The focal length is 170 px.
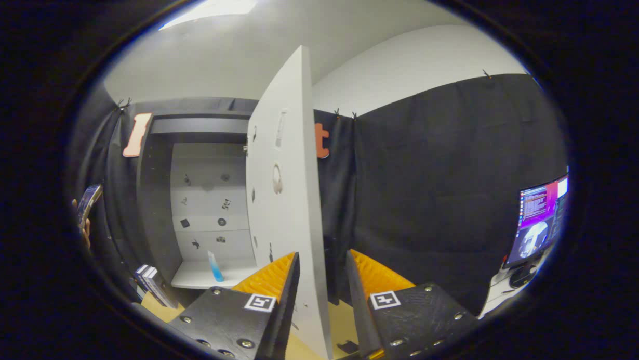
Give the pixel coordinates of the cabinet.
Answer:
(156, 200)

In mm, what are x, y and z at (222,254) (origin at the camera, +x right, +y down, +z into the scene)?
(-464, 398, 639)

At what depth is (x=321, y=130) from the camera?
1.337 meters

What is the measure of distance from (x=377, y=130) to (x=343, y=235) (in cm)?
99.8

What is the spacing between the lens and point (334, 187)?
1306mm

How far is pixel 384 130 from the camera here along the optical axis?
118.5 cm

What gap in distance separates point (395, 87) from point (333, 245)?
1608 mm

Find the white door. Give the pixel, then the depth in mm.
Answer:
(289,200), 200 mm

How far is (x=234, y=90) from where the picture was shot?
1.786 m

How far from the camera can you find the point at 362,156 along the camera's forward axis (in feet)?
4.418

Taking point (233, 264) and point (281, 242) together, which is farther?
point (233, 264)

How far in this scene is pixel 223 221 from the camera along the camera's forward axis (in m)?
0.687

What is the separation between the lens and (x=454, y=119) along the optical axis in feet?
2.376

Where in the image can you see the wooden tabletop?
(161, 310)

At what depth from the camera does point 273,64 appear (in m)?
1.578

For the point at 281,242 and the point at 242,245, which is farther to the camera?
the point at 242,245

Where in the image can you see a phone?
(87, 204)

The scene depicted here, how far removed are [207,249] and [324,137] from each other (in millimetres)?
1200

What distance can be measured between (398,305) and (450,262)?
1.044 metres

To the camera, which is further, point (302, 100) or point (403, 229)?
point (403, 229)

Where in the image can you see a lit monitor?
(541,220)

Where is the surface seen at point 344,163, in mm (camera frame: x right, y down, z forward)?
(198, -152, 1357)
